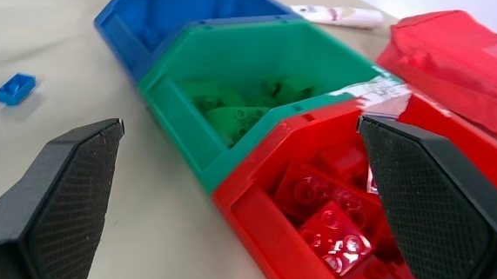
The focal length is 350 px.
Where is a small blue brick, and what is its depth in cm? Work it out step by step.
Pixel: (16, 89)
Edge pixels: (2, 102), (29, 76)
Size in pixels = sqrt((29 - 2)**2 + (102 - 76)**2) = 37 px
Actual size ~ 3.1 cm
Distance = focal length * actual size / size in pixels = 350 * 3.1 / 37 = 29.3 cm
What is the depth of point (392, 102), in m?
0.256
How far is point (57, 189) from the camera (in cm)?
6.3
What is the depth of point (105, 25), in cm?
33.8
